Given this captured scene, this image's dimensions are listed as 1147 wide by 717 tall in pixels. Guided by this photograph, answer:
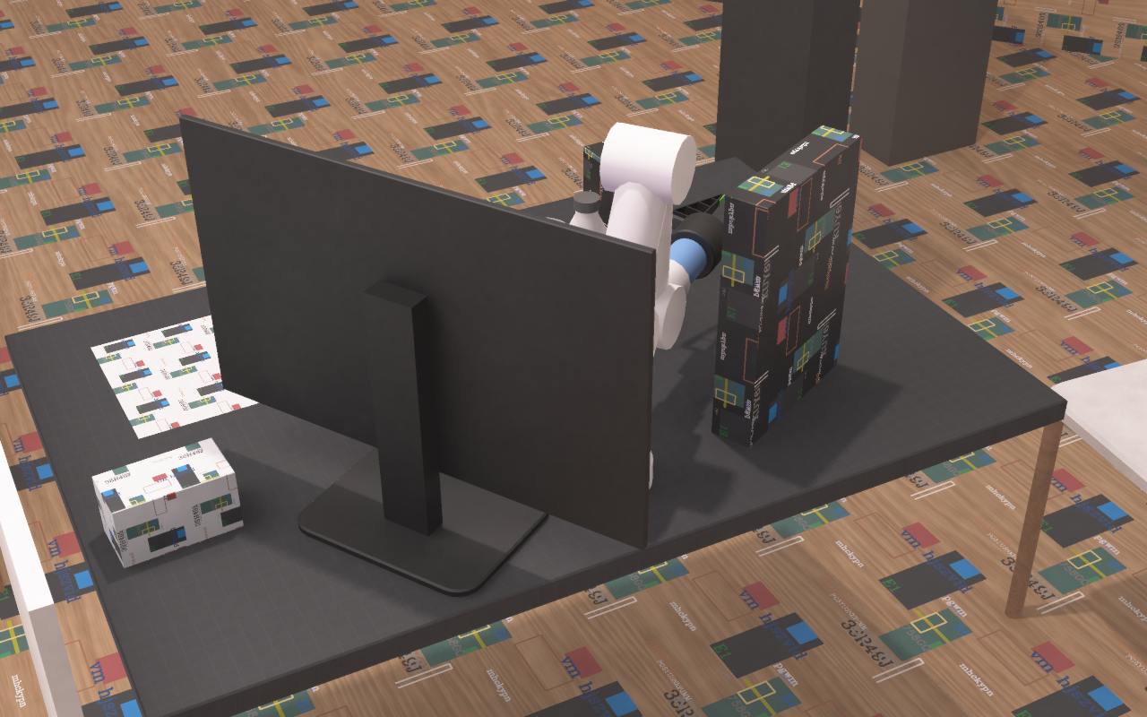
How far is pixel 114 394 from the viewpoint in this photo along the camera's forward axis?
5.698 feet

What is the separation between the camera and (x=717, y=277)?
195.1 cm

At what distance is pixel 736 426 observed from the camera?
5.395ft

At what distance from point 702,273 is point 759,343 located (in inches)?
6.03

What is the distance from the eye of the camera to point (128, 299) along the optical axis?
3.435 metres

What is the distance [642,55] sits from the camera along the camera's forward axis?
4611mm

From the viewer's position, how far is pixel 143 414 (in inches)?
67.08

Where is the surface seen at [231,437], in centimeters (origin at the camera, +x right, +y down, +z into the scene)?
(-37.8, 8.8, 166.7)

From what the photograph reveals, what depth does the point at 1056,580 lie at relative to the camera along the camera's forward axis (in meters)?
2.643

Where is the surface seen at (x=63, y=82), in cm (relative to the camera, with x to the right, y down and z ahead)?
(-150.9, -81.5, 445.4)

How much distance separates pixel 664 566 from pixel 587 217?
1.115m

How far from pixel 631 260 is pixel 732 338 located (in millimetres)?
378

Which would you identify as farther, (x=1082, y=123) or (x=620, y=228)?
(x=1082, y=123)

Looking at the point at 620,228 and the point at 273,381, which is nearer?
the point at 620,228

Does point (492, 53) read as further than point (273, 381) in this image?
Yes

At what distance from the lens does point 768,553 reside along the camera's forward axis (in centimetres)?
270.5

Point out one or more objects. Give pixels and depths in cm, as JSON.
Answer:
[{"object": "monitor", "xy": [430, 352], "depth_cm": 141.3}]

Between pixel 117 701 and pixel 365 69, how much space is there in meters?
2.547
